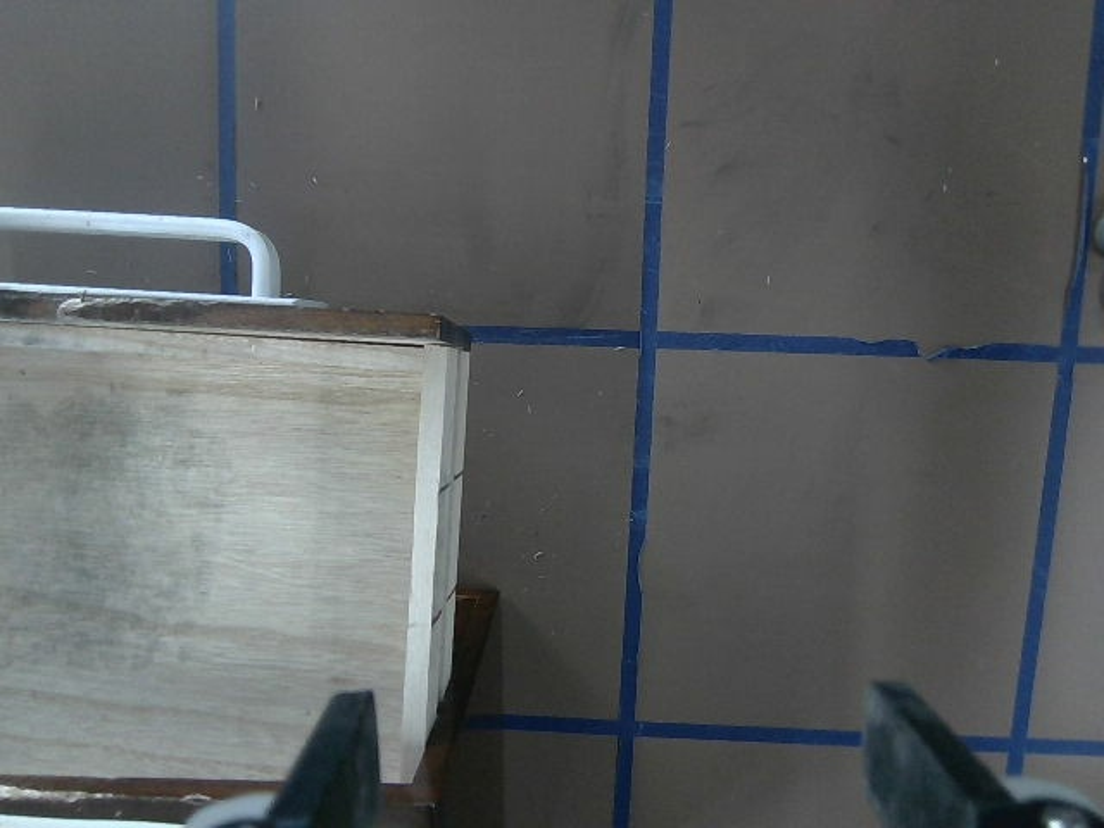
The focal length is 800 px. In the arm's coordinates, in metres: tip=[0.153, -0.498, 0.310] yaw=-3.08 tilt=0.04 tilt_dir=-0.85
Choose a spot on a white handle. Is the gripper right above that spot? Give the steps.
White handle: pixel (81, 223)
Where the gripper would land: (595, 476)
Error right in the image ≈ -0.209 m
Error up in the image ≈ 0.130 m
Image right, in the arm's axes = (cos(yaw), sin(yaw)) = (cos(-3.08), sin(-3.08)) = (-0.998, -0.062)
Image up, in the arm's axes = (-sin(yaw), cos(yaw)) = (0.062, -0.998)
Move = error right * image right + error up * image up = -0.209 * (-0.998, -0.062) + 0.130 * (0.062, -0.998) = (0.217, -0.117) m
Goal = tip + move = (0.153, -0.498) + (0.217, -0.117) = (0.370, -0.615) m
Length of the move = sqrt(0.217^2 + (-0.117)^2) = 0.247 m
Lined up (within 0.02 m)? 0.247 >= 0.02, so no
